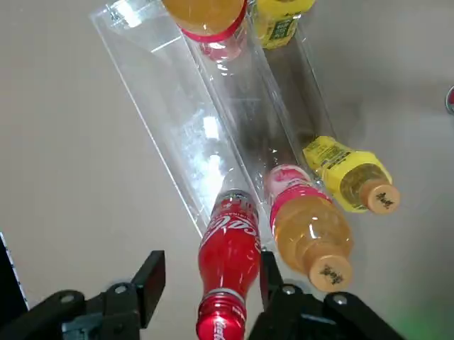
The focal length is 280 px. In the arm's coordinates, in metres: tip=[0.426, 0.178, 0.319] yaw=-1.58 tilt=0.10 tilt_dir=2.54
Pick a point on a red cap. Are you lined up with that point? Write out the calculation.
Red cap: pixel (221, 325)
Going straight down, the gripper lands at: (229, 196)
Offset right in the picture ≈ 0.005 m (as if seen from straight overhead; perspective puts the point's pixel left of the landing spot)
Offset up in the picture ≈ -0.028 m
Picture right, in the arm's axes = (cos(yaw), sin(yaw)) = (cos(-1.58), sin(-1.58)) = (-0.009, -1.000)
Picture up, in the arm's axes = (-sin(yaw), cos(yaw)) = (1.000, -0.009)
Move = offset right × picture right + offset up × picture up = 0.005 × (-0.009, -1.000) + (-0.028) × (1.000, -0.009) = (-0.028, -0.005) m
New position = tip + move = (0.426, 0.178) + (-0.028, -0.005) = (0.398, 0.173) m
Distance to move = √((-0.028)² + (-0.005)²) = 0.028 m
Lined up (within 0.02 m)? 0.028 ≥ 0.02, so no
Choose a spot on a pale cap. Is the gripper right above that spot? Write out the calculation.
Pale cap: pixel (330, 272)
Going straight down, the gripper lands at: (229, 196)
Offset right in the picture ≈ 0.074 m
Offset up in the picture ≈ -0.022 m
Picture right, in the arm's axes = (cos(yaw), sin(yaw)) = (cos(-1.58), sin(-1.58)) = (-0.009, -1.000)
Picture up, in the arm's axes = (-sin(yaw), cos(yaw)) = (1.000, -0.009)
Move = offset right × picture right + offset up × picture up = 0.074 × (-0.009, -1.000) + (-0.022) × (1.000, -0.009) = (-0.023, -0.074) m
New position = tip + move = (0.426, 0.178) + (-0.023, -0.074) = (0.403, 0.104) m
Distance to move = √((-0.023)² + (-0.074)²) = 0.077 m
Lined up (within 0.02 m)? 0.077 ≥ 0.02, so no
